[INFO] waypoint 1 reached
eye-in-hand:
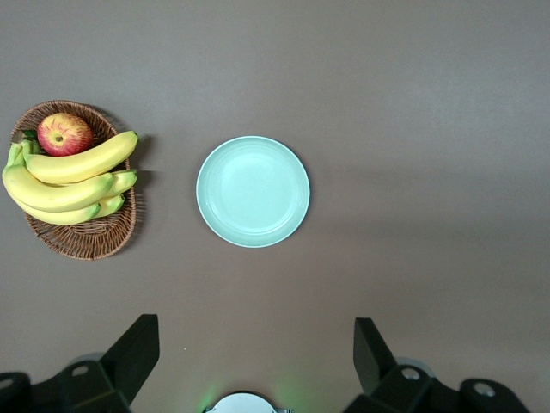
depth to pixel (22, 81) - 56 centimetres
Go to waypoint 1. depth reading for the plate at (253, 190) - 60 centimetres
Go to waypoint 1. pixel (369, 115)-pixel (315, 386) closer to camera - pixel (369, 115)
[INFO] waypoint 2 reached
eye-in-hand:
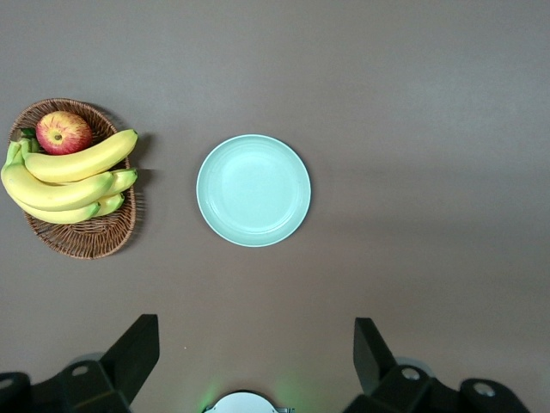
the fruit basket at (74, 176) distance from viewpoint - 51 centimetres
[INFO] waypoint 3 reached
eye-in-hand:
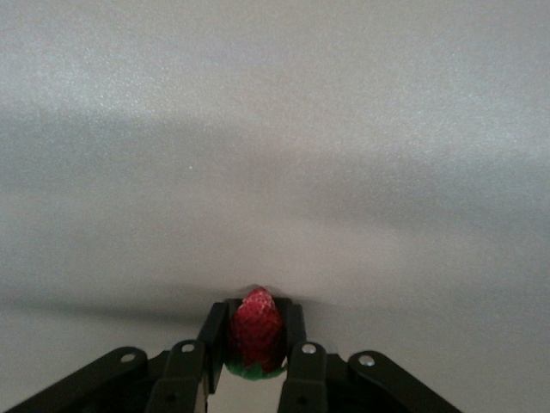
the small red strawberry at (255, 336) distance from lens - 14 centimetres
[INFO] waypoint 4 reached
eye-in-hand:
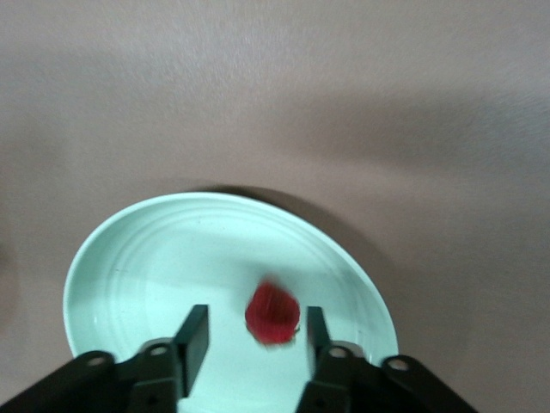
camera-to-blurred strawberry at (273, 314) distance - 16 centimetres
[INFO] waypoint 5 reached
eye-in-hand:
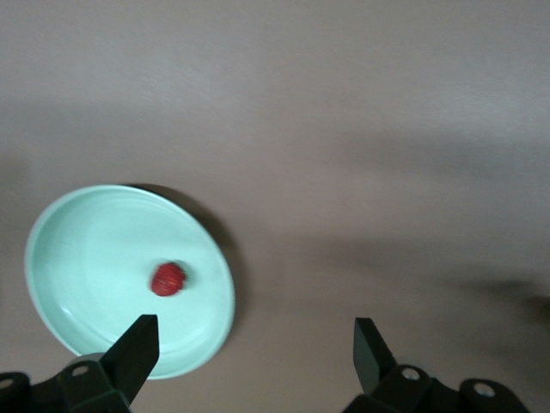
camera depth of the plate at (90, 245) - 32 centimetres
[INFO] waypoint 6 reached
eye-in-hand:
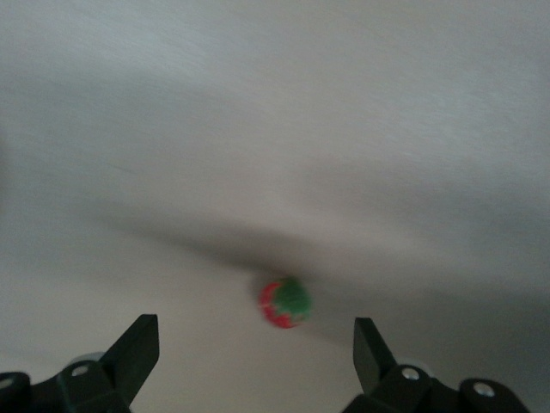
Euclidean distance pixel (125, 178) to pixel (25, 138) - 7 centimetres
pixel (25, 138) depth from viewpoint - 21 centimetres
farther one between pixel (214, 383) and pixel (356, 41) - pixel (214, 383)
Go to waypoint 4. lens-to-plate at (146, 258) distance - 20 centimetres
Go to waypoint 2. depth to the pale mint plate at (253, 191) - 60 centimetres
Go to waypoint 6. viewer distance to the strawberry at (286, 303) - 21 centimetres
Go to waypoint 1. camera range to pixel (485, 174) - 59 centimetres
